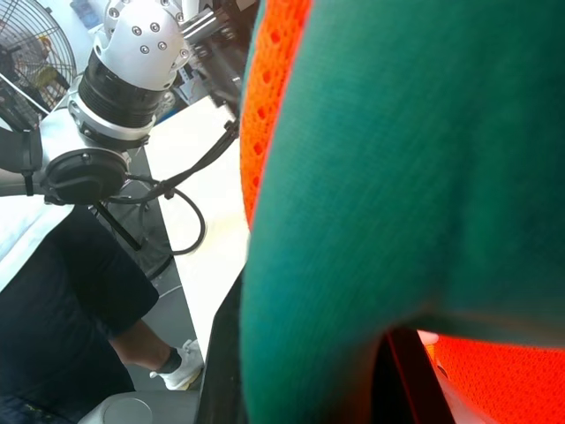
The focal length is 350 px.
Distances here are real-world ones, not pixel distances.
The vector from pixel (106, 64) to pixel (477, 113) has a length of 0.234 meters.
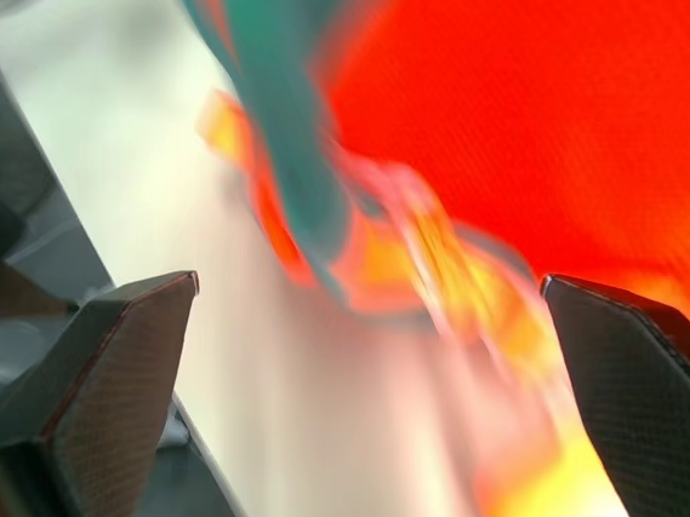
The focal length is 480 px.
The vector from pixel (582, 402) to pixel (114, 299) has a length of 0.086 meters.
